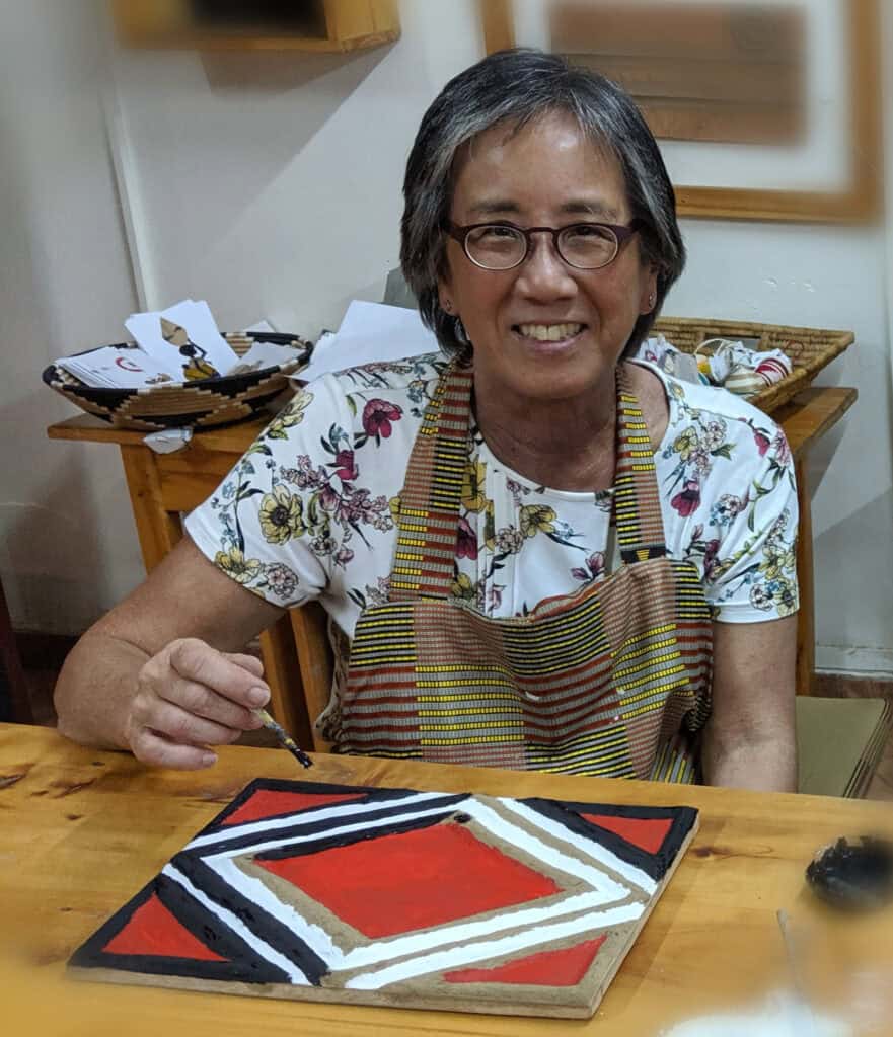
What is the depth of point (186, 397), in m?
1.604
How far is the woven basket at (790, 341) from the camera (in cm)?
144.9
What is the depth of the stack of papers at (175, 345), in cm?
170.3
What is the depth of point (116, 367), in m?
1.664
